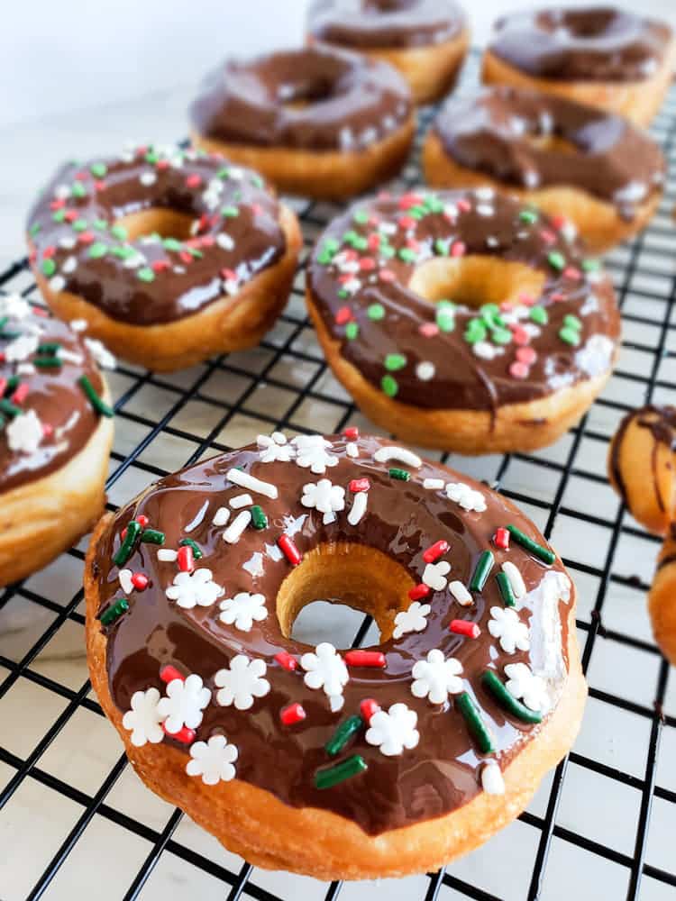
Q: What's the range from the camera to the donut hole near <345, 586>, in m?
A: The camera is 0.214 metres from the donut hole near <345, 586>.
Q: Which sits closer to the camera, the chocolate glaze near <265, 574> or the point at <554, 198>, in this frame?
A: the chocolate glaze near <265, 574>
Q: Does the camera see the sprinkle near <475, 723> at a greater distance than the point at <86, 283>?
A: No.
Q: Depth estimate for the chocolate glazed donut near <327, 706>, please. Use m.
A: Close to 0.179 metres.
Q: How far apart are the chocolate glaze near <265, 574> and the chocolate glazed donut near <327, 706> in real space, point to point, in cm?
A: Roughly 2.6 centimetres.
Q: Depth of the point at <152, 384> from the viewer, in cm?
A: Estimated at 26.7 centimetres.
